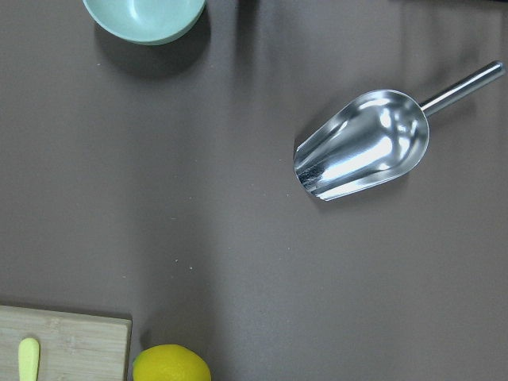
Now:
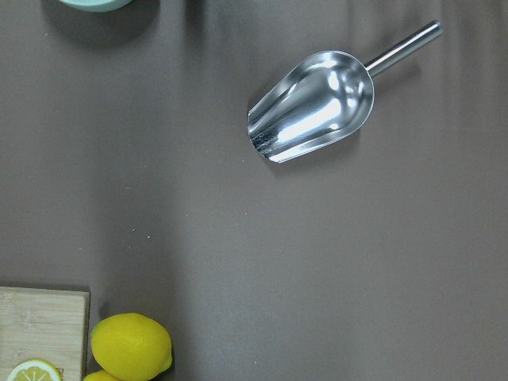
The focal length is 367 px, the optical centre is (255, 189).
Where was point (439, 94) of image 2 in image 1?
[494, 133]
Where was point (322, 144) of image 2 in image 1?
[371, 183]
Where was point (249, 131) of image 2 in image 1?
[296, 167]
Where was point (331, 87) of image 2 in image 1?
[383, 125]
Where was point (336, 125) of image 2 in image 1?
[387, 165]
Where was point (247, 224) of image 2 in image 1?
[289, 259]
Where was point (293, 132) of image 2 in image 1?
[341, 170]
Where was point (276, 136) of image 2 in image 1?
[324, 173]
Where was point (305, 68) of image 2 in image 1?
[357, 106]
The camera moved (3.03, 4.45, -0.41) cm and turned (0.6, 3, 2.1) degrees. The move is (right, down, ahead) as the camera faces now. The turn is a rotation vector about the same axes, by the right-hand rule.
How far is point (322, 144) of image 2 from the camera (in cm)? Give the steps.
Same point in image 1: (371, 183)
Lens distortion: small
With the camera's turn undone = (371, 183) rotated by (-0.6, -3, -2.1) degrees = (350, 183)
Parallax in y = 183 - 144 = 39 px
Pixels from centre = 183 - 189 = -6 px
Depth = (focal length · move down - pixels from centre · move ahead) / parallax = (367 · 4.45 - (-6) · (-0.41)) / 39 = (1633.15 - 2.46) / 39 = 1630.69 / 39 = 41.8 cm
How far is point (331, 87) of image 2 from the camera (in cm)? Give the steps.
Same point in image 1: (383, 125)
Lens distortion: small
With the camera's turn undone = (383, 125) rotated by (-0.6, -3, -2.1) degrees = (359, 126)
Parallax in y = 126 - 87 = 39 px
Pixels from centre = 126 - 189 = -63 px
Depth = (focal length · move down - pixels from centre · move ahead) / parallax = (367 · 4.45 - (-63) · (-0.41)) / 39 = (1633.15 - 25.83) / 39 = 1607.32 / 39 = 41.2 cm
